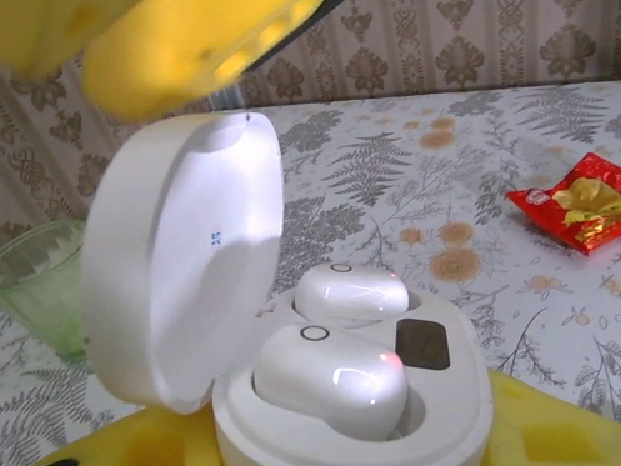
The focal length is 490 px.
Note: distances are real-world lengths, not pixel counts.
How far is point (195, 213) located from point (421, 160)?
47.2 centimetres

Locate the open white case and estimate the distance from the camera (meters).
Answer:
(357, 454), 0.054 meters

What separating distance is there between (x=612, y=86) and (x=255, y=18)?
592 mm

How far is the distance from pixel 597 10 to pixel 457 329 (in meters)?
0.654

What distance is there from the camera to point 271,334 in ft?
0.243

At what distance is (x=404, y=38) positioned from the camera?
0.680 meters

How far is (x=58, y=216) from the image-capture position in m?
0.596

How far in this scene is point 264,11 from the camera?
0.106m

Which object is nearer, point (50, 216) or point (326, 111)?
point (50, 216)

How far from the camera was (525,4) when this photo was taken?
0.592 metres

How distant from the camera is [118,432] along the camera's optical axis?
7.0 centimetres

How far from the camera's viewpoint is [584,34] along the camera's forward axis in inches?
23.09

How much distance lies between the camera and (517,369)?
0.293m

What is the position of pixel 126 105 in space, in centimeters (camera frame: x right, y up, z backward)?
(-4.2, 2.9, -11.4)

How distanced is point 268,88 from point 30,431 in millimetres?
612

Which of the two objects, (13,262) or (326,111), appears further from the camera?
(326,111)

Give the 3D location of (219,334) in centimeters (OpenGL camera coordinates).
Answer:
(-1.5, -1.6, -8.0)

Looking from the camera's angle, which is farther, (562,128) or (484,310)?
(562,128)
